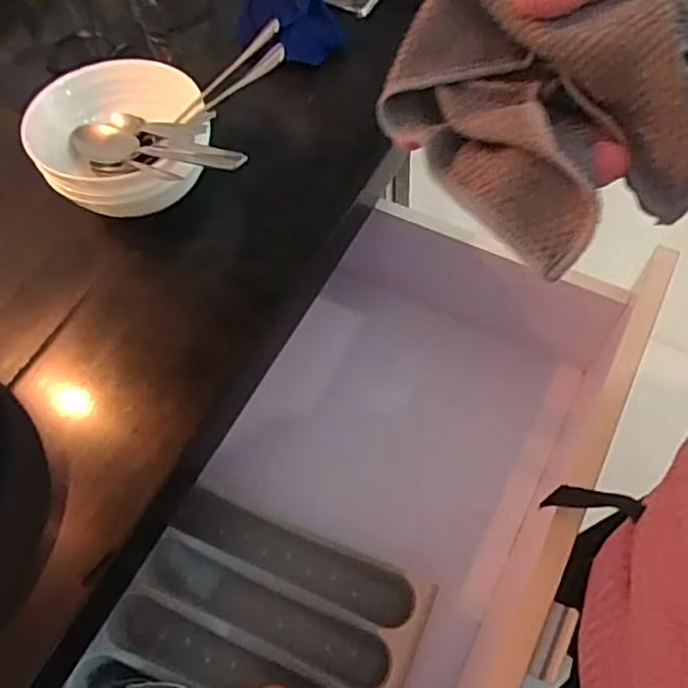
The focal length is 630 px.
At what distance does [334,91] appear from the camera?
610 millimetres

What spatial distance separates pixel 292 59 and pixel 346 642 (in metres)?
0.569

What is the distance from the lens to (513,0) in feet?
0.763

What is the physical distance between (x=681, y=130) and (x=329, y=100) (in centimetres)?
44.2

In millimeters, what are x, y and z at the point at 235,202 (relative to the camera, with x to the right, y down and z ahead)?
(-96, -124, 552)

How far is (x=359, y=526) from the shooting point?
26.12 inches

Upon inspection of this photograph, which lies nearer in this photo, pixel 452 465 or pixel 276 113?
pixel 276 113

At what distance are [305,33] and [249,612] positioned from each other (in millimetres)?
568

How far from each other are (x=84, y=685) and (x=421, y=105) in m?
0.552

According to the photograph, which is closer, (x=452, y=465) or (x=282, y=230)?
(x=282, y=230)

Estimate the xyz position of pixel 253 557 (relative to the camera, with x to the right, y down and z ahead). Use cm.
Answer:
(-9.4, 22.1, 65.1)

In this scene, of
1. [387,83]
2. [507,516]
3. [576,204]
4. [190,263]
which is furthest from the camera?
[507,516]

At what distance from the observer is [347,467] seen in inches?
28.02

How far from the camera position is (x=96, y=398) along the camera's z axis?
47.3 cm

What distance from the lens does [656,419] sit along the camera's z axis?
1.273 metres

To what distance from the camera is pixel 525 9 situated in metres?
0.232

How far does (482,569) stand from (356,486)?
158 millimetres

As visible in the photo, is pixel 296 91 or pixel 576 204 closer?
pixel 576 204

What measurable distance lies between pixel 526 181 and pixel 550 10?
67 mm

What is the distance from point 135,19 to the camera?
63.3 cm

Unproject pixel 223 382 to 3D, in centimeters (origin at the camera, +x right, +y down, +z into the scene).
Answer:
(-9.6, 3.1, 50.4)

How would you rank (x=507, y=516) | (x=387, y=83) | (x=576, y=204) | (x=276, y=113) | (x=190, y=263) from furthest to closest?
(x=507, y=516) → (x=276, y=113) → (x=190, y=263) → (x=387, y=83) → (x=576, y=204)

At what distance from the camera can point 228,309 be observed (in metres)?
0.527
